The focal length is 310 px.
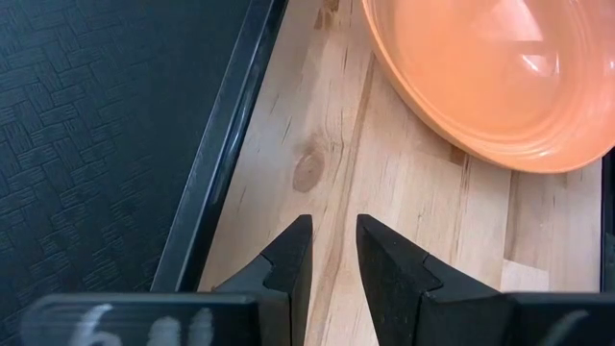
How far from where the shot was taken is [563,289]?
23.2cm

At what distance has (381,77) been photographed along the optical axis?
0.221 m

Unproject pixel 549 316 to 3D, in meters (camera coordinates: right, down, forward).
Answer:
(0.028, 0.017, 0.036)

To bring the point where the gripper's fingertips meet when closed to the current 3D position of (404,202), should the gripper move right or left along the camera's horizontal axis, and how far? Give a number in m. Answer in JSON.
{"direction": "right", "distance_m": 0.053}

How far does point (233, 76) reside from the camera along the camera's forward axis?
0.185 m

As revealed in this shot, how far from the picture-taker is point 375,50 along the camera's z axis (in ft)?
0.629

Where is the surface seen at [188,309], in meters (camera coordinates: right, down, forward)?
(-0.014, 0.015, 0.035)

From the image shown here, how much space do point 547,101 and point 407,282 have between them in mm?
271

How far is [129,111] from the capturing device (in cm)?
16.7

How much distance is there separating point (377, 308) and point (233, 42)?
0.175 metres

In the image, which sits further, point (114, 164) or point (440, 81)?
point (440, 81)

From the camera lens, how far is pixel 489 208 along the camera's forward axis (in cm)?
22.7

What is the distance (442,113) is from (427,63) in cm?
4.1

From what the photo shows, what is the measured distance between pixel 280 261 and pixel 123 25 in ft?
0.585

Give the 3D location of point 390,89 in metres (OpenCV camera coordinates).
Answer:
(0.058, -0.061, 0.222)

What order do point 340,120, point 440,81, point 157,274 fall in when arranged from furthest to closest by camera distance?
point 440,81 → point 340,120 → point 157,274

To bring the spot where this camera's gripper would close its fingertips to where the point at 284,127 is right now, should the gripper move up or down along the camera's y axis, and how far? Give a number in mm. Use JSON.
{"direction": "up", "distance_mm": 49}

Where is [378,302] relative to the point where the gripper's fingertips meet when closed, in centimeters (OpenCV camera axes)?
(0.8, 1.4, -2.7)

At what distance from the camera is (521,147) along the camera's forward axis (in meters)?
0.223

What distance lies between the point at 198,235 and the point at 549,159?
0.233m

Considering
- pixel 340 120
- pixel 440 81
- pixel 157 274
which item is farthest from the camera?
pixel 440 81

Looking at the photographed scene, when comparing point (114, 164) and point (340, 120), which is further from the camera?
point (340, 120)

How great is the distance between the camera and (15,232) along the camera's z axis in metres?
0.144

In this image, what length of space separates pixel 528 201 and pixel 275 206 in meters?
0.197

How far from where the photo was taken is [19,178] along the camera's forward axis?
148 mm

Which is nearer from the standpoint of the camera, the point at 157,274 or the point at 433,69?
the point at 157,274

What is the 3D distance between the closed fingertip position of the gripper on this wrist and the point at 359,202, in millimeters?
92
